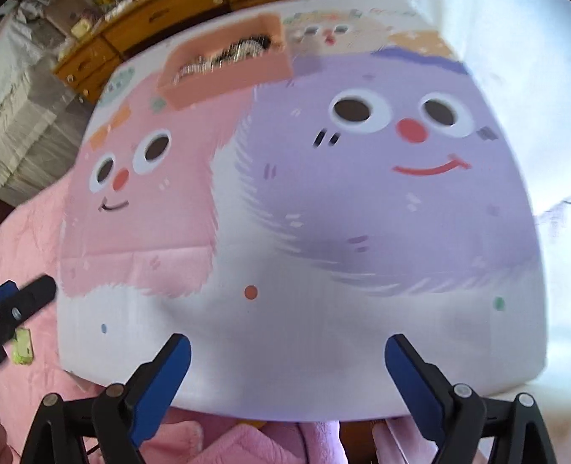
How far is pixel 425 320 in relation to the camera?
0.596ft

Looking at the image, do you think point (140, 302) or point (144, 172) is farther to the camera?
point (144, 172)

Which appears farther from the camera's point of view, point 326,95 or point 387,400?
point 326,95

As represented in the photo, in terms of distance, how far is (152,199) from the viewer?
0.909ft

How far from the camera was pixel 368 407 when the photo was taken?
0.17 m

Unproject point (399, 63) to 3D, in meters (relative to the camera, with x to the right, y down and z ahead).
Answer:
(0.145, -0.225, 0.259)

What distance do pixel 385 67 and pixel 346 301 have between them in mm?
286

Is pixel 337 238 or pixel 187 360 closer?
pixel 187 360

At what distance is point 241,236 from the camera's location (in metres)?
0.24

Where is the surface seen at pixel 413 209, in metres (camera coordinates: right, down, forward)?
(0.113, -0.022, 0.209)

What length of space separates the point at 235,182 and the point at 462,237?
0.22 meters

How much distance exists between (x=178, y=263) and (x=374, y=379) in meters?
0.22

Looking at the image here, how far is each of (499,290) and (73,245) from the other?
547mm

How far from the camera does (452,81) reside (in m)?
0.24

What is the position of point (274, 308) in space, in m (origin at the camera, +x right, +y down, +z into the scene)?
(-0.009, 0.065, 0.213)

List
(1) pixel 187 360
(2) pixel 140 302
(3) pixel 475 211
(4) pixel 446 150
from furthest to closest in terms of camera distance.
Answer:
1. (2) pixel 140 302
2. (4) pixel 446 150
3. (3) pixel 475 211
4. (1) pixel 187 360

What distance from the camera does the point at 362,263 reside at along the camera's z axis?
20.7 centimetres

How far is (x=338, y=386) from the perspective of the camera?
0.600ft

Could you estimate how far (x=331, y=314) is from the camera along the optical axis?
7.91 inches

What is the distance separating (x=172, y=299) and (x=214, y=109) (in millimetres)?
232

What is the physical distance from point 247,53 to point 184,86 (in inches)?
3.45

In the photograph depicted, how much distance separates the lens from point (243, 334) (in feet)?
0.70

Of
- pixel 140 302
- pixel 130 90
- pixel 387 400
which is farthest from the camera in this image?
pixel 130 90
